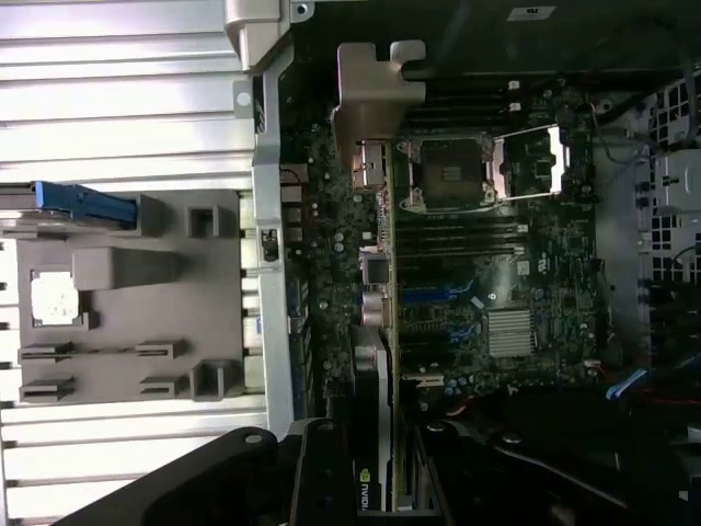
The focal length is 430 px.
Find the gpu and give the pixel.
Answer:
(371,329)

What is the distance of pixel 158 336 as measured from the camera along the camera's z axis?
0.426 metres

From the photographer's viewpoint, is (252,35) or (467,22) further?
(467,22)

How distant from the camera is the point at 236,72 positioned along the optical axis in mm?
425

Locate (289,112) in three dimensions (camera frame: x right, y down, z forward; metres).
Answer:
(-0.056, -0.145, 0.401)

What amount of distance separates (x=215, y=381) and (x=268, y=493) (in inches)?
13.30

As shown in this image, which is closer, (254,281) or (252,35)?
(252,35)

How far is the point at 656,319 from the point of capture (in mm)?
377

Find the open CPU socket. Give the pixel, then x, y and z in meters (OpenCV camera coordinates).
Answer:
(450, 171), at (0.098, -0.093, 0.415)

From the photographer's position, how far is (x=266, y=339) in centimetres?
26.5

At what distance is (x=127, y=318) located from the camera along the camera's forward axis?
1.392ft

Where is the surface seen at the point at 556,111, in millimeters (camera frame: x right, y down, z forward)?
(202, -153, 416)

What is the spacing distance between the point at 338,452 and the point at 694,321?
1.266 feet

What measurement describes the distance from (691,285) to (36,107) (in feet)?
2.042

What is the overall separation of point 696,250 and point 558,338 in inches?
5.53

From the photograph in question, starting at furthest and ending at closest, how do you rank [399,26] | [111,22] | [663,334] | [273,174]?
[111,22] → [663,334] → [399,26] → [273,174]

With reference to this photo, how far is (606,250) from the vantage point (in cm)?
44.0

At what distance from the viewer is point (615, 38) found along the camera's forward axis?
13.70 inches

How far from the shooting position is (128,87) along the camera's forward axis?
42.4 cm
